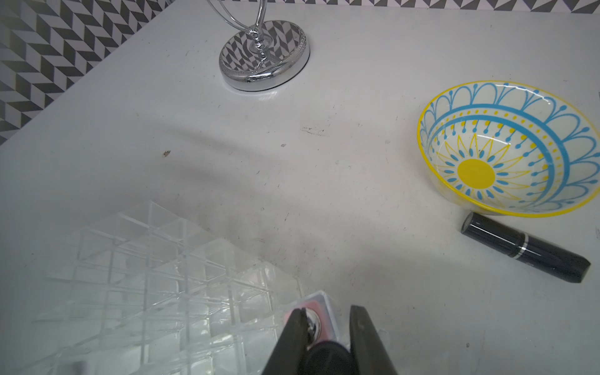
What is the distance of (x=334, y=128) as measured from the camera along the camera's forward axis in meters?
0.26

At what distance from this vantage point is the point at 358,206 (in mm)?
207

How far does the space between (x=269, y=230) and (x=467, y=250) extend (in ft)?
0.58

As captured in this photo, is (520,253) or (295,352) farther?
(520,253)

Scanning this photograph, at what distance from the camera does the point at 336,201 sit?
21.3 cm

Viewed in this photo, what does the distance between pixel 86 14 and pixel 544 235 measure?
77.5 centimetres

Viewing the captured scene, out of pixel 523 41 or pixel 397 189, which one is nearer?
pixel 397 189

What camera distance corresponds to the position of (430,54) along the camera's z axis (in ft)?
0.96

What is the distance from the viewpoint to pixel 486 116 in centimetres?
19.1

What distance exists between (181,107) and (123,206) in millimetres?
158

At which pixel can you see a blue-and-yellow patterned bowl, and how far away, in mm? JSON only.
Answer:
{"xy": [506, 107], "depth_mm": 182}

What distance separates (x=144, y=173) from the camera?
0.877ft

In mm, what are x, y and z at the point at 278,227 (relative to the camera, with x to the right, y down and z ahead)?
(-37, 29, 209)

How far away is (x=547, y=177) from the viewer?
0.541 feet

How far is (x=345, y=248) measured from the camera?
19.1 centimetres

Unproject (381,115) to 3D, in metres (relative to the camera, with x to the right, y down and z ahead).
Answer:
(0.079, -0.093, 0.256)

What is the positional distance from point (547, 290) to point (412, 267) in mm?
97

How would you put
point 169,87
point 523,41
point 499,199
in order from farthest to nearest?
point 169,87
point 523,41
point 499,199

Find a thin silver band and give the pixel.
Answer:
(523, 248)
